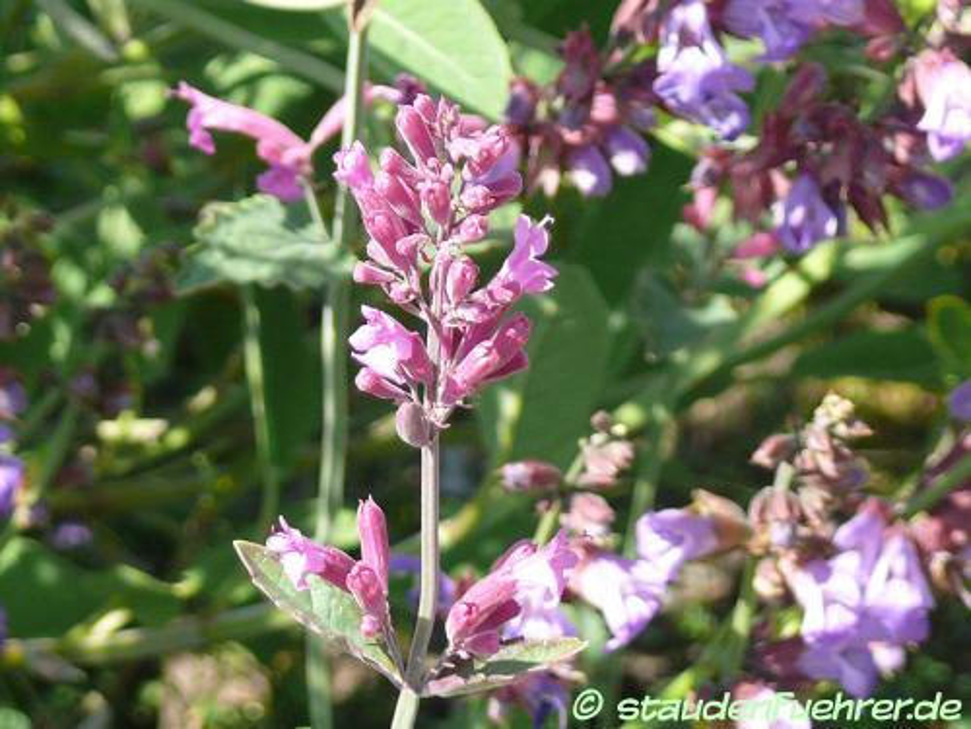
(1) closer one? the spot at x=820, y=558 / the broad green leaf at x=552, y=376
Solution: spot at x=820, y=558
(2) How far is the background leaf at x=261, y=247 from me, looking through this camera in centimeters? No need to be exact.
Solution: 51
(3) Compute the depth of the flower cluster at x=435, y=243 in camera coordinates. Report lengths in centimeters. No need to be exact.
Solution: 39
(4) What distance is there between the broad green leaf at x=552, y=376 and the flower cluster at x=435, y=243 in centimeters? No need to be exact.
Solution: 18
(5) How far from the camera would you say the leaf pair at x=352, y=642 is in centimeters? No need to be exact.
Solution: 41
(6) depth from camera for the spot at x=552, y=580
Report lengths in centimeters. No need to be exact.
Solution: 41
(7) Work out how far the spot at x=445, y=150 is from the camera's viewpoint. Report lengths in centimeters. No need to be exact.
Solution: 40
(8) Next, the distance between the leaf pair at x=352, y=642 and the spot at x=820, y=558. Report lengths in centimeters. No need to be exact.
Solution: 12
